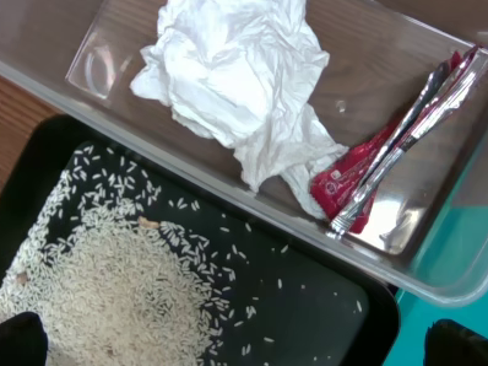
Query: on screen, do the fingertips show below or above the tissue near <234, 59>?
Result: Below
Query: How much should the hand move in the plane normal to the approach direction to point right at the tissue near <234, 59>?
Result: Left by 0.2 cm and up by 3.6 cm
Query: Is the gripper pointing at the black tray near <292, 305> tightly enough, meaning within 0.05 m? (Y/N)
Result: N
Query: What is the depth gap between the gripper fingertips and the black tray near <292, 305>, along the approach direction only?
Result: About 14.9 cm
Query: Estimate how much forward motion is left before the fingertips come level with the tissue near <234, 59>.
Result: About 21.1 cm
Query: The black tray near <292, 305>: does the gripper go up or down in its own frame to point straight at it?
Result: Down
